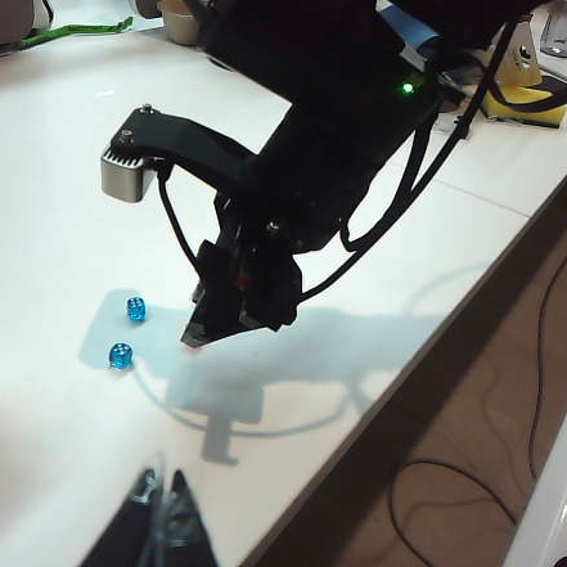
### Left or right of the claw is the blue dice at pixel <120, 354>?
[A] left [B] right
[A]

### How far must the jaws travel forward to reach the level of the blue dice at pixel <120, 354>?
[A] 9.3 inches [B] 38.4 inches [C] 18.9 inches [D] 78.3 inches
[A]

